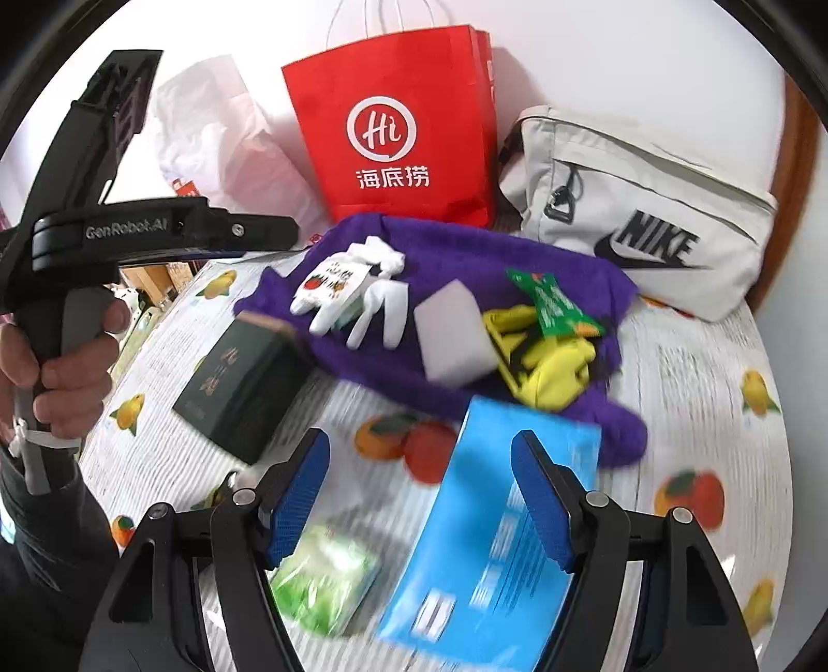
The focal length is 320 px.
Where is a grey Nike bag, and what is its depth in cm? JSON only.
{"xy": [588, 185], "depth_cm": 25.6}
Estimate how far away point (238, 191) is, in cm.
32.3
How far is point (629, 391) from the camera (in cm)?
23.6
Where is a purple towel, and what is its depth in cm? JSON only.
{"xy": [441, 253], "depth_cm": 37.0}
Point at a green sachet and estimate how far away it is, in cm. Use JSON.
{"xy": [562, 318], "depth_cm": 23.9}
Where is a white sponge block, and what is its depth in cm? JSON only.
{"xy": [455, 346], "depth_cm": 23.6}
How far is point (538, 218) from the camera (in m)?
0.309
